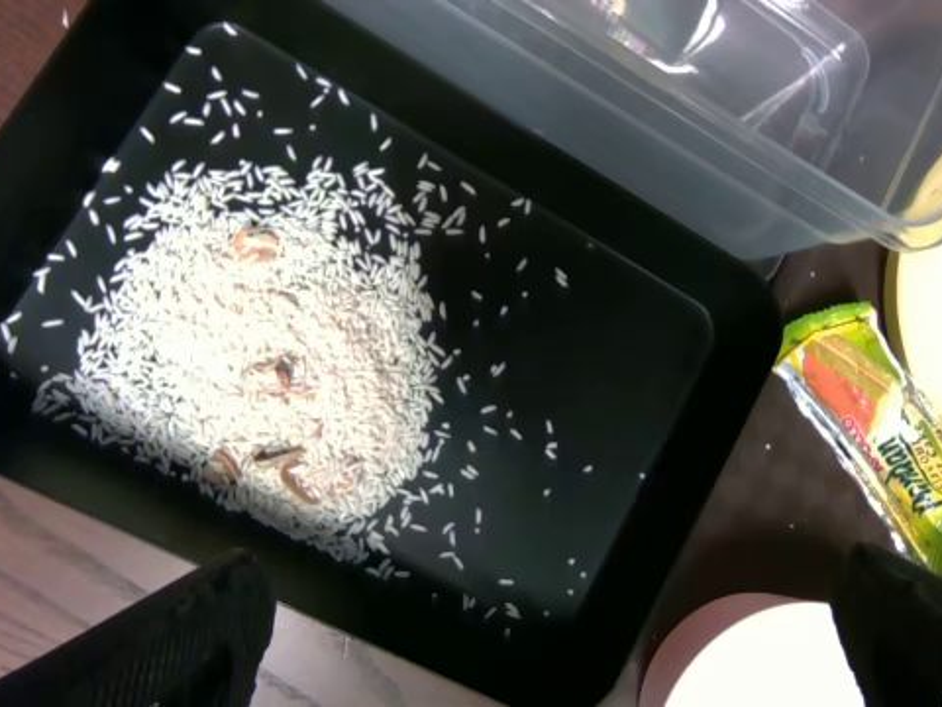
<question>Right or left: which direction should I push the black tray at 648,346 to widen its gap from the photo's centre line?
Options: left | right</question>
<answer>right</answer>
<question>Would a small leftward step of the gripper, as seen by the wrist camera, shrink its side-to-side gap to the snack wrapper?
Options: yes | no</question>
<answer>no</answer>
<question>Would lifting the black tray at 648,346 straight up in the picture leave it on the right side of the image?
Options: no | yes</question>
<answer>yes</answer>
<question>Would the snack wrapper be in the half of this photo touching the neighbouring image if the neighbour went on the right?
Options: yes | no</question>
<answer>yes</answer>
